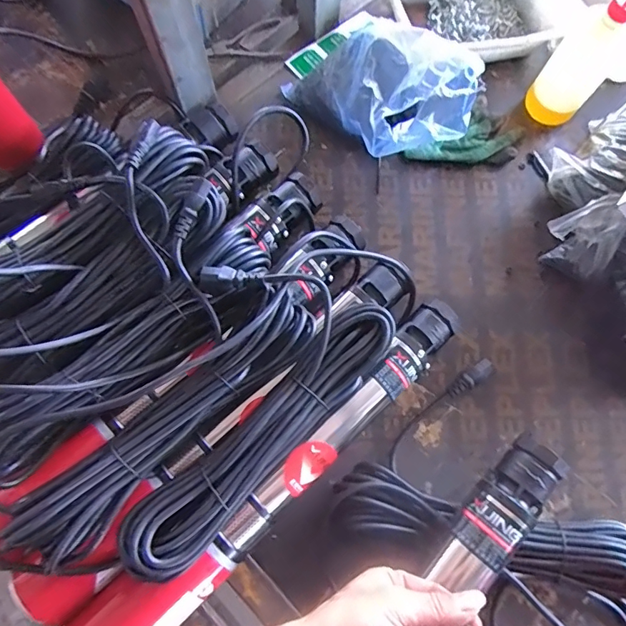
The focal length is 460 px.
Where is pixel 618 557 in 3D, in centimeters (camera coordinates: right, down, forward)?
(32.7, 26.2, 49.2)

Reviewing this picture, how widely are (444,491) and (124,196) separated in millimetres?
495

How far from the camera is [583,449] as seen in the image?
57.1 cm

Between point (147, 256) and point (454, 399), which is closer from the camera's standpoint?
point (147, 256)

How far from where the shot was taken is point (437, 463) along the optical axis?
21.93 inches

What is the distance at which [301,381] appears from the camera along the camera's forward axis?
0.472m

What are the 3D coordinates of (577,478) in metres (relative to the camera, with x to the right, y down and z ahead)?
(0.320, 0.200, 0.557)

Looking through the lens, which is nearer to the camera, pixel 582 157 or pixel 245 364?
pixel 245 364

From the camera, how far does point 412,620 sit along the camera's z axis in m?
0.313

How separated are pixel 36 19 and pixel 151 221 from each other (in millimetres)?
489

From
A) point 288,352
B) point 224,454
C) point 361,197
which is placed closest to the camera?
point 224,454

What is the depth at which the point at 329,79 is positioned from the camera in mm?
642

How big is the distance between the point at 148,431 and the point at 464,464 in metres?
0.367

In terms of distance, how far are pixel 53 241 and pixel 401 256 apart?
1.375ft

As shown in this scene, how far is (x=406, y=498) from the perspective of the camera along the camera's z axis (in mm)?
496

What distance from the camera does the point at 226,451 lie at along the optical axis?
1.485ft

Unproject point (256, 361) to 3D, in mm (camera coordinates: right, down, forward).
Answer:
(-59, 51, 478)

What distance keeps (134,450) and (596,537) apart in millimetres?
492

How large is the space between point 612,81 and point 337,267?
0.543m

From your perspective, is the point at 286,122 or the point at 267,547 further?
the point at 286,122

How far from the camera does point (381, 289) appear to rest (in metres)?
0.562

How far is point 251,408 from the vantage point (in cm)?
50.2

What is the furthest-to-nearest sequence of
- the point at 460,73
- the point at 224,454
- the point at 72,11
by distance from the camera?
the point at 72,11
the point at 460,73
the point at 224,454
